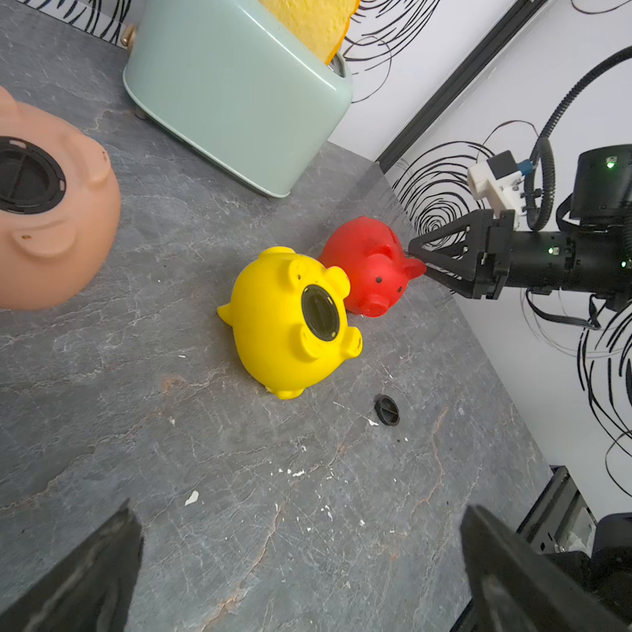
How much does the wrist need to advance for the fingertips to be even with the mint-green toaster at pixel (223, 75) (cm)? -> 36.9 cm
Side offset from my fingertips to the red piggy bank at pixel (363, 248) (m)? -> right 0.075 m
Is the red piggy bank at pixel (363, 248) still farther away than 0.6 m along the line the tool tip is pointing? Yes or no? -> no
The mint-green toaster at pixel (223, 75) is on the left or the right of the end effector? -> left
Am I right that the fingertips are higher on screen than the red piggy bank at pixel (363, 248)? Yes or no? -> no
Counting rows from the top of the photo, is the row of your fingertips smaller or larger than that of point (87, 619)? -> smaller
